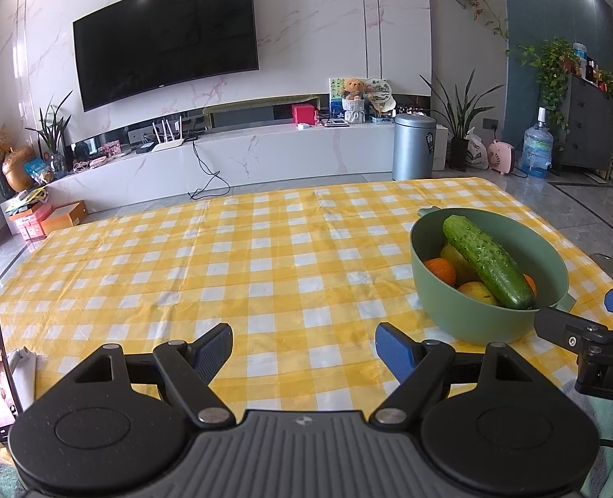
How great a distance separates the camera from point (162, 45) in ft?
4.489

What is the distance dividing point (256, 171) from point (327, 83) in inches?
29.82

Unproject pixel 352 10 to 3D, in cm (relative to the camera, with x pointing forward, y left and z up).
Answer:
(149.3, -30.6, 155.9)

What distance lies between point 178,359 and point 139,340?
290mm

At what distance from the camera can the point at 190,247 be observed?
1.559ft

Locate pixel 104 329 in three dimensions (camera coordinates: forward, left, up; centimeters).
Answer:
(32.0, 26.5, -10.4)

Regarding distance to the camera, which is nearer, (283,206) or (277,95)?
(283,206)

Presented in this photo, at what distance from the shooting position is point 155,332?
12.57 inches

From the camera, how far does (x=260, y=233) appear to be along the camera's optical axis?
1.637 feet

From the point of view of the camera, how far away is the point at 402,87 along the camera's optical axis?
1.824 m

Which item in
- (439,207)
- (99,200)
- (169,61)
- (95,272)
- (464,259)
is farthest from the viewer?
(99,200)

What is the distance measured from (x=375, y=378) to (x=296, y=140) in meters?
1.641

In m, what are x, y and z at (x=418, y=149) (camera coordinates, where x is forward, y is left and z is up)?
(1.565, -0.632, 0.564)

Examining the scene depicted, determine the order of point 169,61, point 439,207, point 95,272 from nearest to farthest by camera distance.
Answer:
1. point 95,272
2. point 439,207
3. point 169,61

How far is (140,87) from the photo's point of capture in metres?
1.489

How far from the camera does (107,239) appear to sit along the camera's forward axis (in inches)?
20.58

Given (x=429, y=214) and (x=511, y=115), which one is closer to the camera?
(x=429, y=214)

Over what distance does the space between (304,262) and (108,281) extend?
31.6 cm

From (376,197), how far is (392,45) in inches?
67.74

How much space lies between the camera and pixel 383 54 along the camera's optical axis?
1683 mm

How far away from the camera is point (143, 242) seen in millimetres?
498

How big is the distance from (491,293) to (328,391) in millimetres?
186
